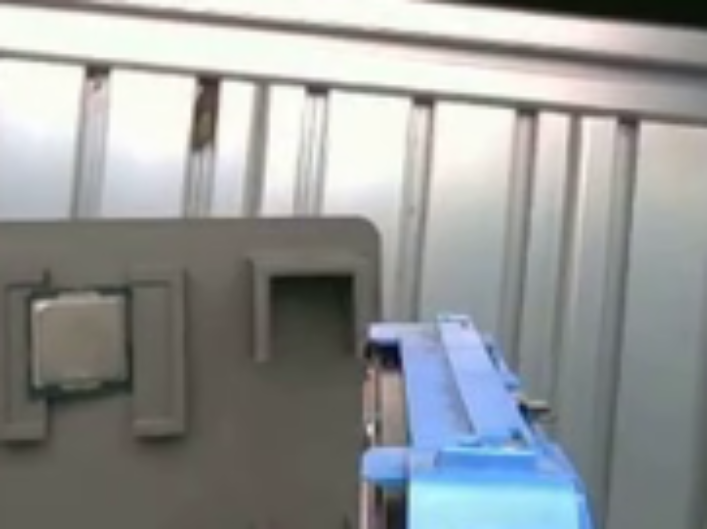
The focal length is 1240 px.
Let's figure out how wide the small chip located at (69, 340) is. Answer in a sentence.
That'd be about 32 mm.
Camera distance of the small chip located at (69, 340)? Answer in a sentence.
I'd say 424 mm.
